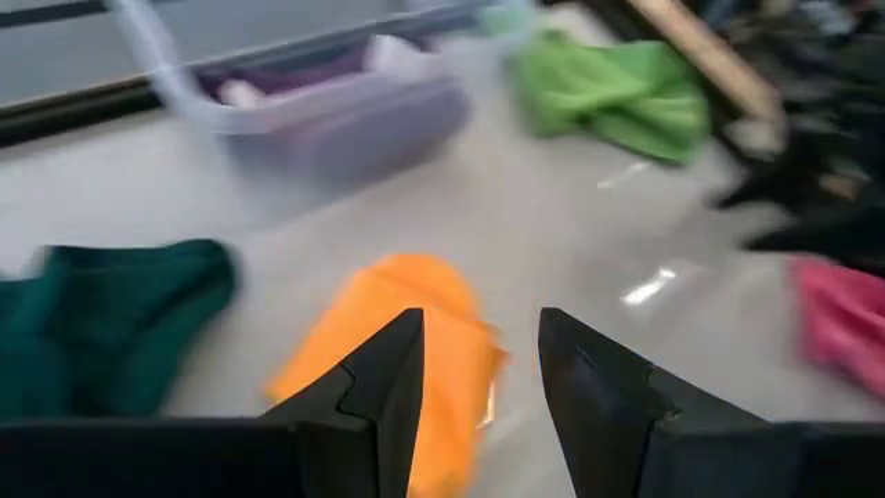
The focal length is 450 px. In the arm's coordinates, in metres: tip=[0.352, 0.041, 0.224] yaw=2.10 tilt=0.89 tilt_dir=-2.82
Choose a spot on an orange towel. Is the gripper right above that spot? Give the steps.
Orange towel: pixel (410, 281)
Where the gripper would land: (377, 444)
Error right in the image ≈ 0.013 m
Error up in the image ≈ 0.111 m
Image right, in the arm's axes = (cos(yaw), sin(yaw)) = (cos(2.10), sin(2.10)) = (-0.505, 0.863)
Image up, in the arm's axes = (-sin(yaw), cos(yaw)) = (-0.863, -0.505)
Move = error right · image right + error up · image up = 0.013 · (-0.505, 0.863) + 0.111 · (-0.863, -0.505) = (-0.102, -0.045) m
New position = tip + move = (0.352, 0.041) + (-0.102, -0.045) = (0.250, -0.004) m
Length of the move = √((-0.102)² + (-0.045)²) = 0.111 m
Lined up (within 0.02 m)? 0.111 ≥ 0.02, so no
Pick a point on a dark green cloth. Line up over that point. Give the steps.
Dark green cloth: pixel (103, 320)
Where the gripper would land: (377, 444)
Error right in the image ≈ -0.178 m
Error up in the image ≈ 0.061 m
Image right, in the arm's axes = (cos(yaw), sin(yaw)) = (cos(2.10), sin(2.10)) = (-0.505, 0.863)
Image up, in the arm's axes = (-sin(yaw), cos(yaw)) = (-0.863, -0.505)
Move = error right · image right + error up · image up = -0.178 · (-0.505, 0.863) + 0.061 · (-0.863, -0.505) = (0.037, -0.184) m
New position = tip + move = (0.352, 0.041) + (0.037, -0.184) = (0.389, -0.143) m
Length of the move = √(0.037² + (-0.184)²) = 0.188 m
Lined up before moving (within 0.02 m)? 0.188 ≥ 0.02, so no
